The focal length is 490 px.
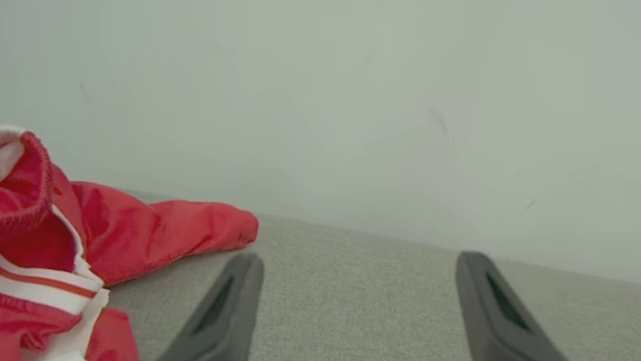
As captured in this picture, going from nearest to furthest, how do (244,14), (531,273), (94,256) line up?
(94,256)
(531,273)
(244,14)

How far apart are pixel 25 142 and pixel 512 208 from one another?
558mm

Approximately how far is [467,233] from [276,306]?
0.413m

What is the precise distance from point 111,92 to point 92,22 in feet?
0.255

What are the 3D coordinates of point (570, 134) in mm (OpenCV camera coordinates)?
(307, -57, 586)

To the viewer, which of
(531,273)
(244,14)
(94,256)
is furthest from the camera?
(244,14)

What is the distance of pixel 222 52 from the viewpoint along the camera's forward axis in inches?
21.79

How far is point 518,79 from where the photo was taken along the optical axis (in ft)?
1.836

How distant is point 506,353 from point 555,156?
591 mm

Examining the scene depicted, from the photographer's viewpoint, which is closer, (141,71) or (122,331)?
(122,331)

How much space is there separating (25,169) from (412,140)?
17.17 inches

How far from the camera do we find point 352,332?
0.286 meters

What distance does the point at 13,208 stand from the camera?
225 mm

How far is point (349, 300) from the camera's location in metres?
0.318

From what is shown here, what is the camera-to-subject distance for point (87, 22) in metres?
0.544

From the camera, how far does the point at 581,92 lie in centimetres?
56.4

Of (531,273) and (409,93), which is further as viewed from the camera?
(409,93)

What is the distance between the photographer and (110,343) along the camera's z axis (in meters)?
0.215

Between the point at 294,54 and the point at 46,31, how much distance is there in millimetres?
271

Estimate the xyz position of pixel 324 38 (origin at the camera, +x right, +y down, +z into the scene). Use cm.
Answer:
(0.5, -15.7, 54.5)

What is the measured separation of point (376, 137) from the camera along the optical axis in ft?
1.938

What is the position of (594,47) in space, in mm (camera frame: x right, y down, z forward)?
(313, -152, 544)

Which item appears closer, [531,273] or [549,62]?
[531,273]
